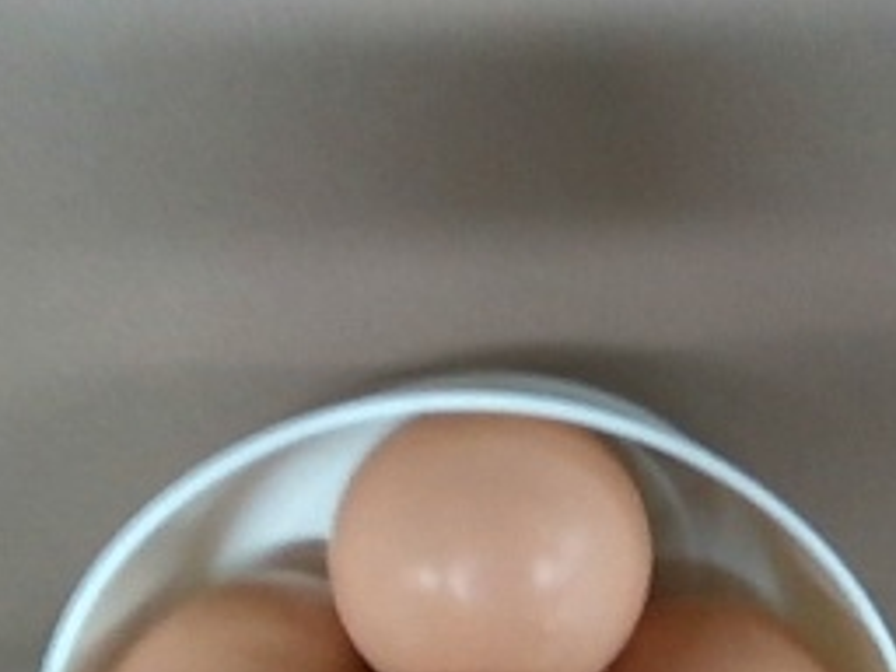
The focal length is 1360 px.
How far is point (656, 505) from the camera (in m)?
0.201
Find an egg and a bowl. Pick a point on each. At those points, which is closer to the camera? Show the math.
Egg: at (488, 547), depth ~ 16.4 cm
Bowl: at (246, 512), depth ~ 19.1 cm
Depths: 16.4 < 19.1
Answer: egg
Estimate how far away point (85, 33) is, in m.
0.196
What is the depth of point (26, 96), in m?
0.199
